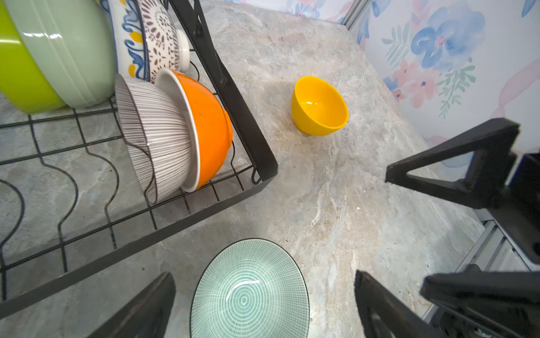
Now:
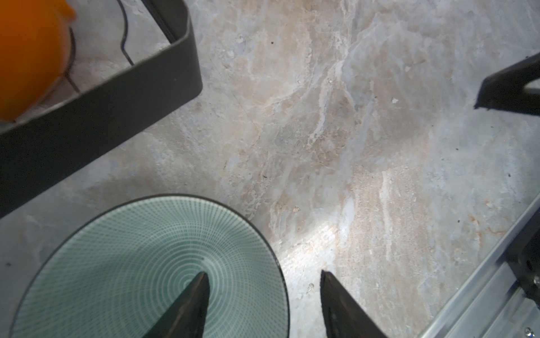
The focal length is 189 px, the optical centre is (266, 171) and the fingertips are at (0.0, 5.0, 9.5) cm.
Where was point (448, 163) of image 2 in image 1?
[390, 251]
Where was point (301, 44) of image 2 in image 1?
[308, 169]
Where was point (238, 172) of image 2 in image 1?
[272, 235]
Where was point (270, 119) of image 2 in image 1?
[291, 207]
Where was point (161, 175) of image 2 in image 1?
[231, 229]
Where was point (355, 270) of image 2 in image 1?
[337, 314]
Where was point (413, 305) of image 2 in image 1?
out of view
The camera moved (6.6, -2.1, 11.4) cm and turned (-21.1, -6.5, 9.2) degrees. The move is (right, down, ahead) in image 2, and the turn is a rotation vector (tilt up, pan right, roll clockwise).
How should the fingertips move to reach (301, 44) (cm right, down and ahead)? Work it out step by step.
Same point in image 1: (308, 169)
Lens distortion: small, but non-square pixels can throw off triangulation
Depth by eye ~ 17.5 cm
Right of the camera ~ 3.3 cm
Down from the camera ~ -11.0 cm
Offset = (right, down, depth) - fingertips = (3.3, -11.0, 17.5) - (0.0, 5.0, 9.5) = (3.3, -16.0, 8.0) cm
If I closed now, would that point be between the fingertips? no
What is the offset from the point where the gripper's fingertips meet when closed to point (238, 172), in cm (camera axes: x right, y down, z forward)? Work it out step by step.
Same point in image 1: (272, 235)
Lens distortion: small
Without the rotation = (272, 235) rotated by (21.1, 6.5, -9.2) degrees = (297, 160)
Shift in x = 297 - 238 = 59 px
Pixels from centre = 297 - 266 = 31 px
Depth = (focal length * move right - pixels from centre * move ahead) / shift = (189 * 6.6 - 31 * 11.4) / 59 = (1247.4 - 353.4) / 59 = 894 / 59 = 15.2 cm
Right of the camera = (x - centre x) * depth / focal length = (238 - 266) * 15.2 / 189 = -2.3 cm
Down from the camera = (y - centre y) * depth / focal length = (172 - 171) * 15.2 / 189 = 0.1 cm
Offset = (right, down, depth) - fingertips = (-2.3, 0.1, 15.2) - (0.0, 5.0, 9.5) = (-2.3, -4.9, 5.7) cm
If I closed now, would that point be between the fingertips? no
